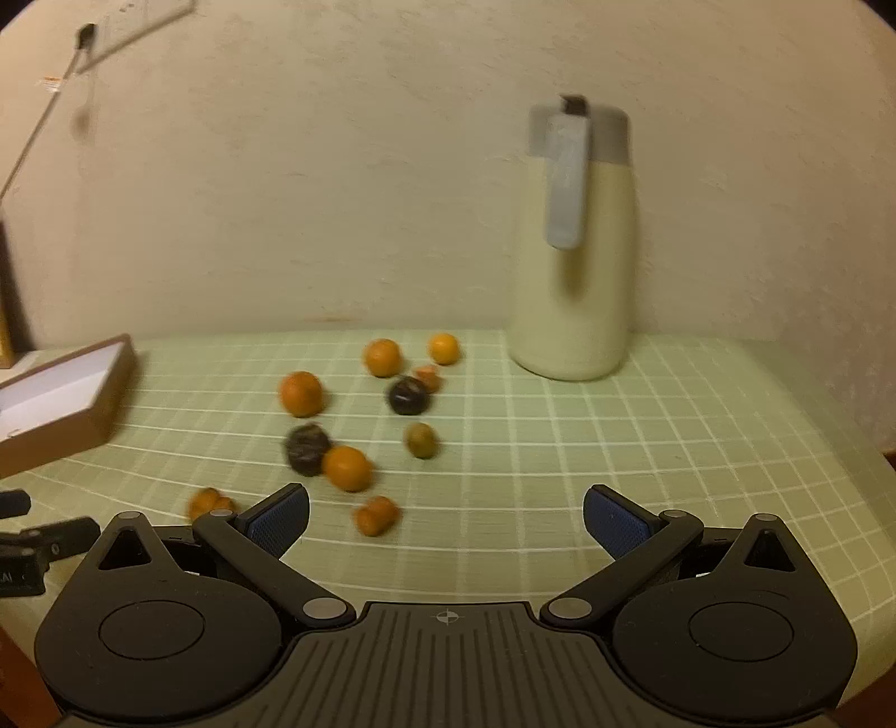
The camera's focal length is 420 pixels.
Query: Using clock directions with 12 straight ahead, is the dark fruit at (306, 446) nearer 9 o'clock or 3 o'clock for someone in front of the camera facing it?
[1] 9 o'clock
[2] 3 o'clock
Result: 2
Query: Is the dark fruit at (306, 446) neither right of the centre nor in the exact middle of the photo?
[1] yes
[2] no
Result: 1
